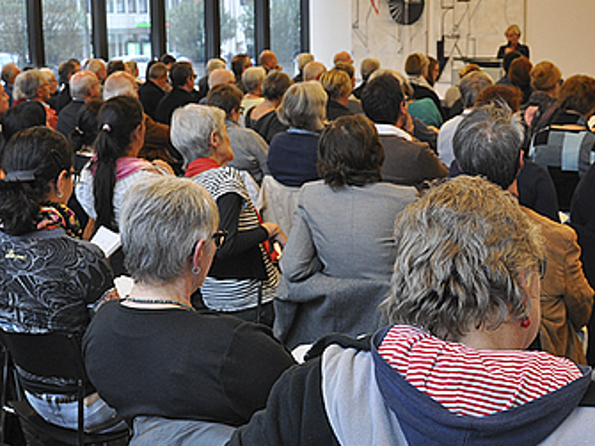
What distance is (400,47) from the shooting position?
46.5 feet

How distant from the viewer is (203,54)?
14067mm

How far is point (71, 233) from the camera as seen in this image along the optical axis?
297 cm

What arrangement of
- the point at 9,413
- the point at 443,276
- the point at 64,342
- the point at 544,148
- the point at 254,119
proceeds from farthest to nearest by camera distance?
the point at 254,119
the point at 544,148
the point at 9,413
the point at 64,342
the point at 443,276

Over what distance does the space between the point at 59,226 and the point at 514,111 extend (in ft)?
13.2

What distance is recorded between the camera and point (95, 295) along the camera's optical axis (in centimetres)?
276

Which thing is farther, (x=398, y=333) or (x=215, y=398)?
(x=215, y=398)

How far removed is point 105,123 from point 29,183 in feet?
3.64

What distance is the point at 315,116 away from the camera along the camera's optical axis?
4.38m

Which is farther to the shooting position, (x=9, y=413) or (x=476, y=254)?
(x=9, y=413)

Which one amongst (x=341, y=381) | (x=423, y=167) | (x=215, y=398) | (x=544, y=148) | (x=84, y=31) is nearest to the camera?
(x=341, y=381)

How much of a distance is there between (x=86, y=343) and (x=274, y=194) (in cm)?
224

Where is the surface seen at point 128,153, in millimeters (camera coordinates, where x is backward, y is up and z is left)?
(-4032, 328, 798)

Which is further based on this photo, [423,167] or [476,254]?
[423,167]

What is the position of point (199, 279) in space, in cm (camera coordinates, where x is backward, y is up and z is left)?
(-221, -15, 25)

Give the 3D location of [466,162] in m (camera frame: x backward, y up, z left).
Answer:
(-3.01, 0.21, -0.58)

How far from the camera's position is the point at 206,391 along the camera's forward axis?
1894mm

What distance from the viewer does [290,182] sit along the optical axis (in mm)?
4233

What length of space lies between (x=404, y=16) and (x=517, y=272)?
13.0 metres

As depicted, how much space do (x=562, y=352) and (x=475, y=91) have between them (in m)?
3.50

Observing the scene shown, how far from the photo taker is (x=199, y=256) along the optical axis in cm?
217

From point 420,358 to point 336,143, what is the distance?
1.95 m

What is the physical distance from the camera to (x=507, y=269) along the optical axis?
5.21 ft
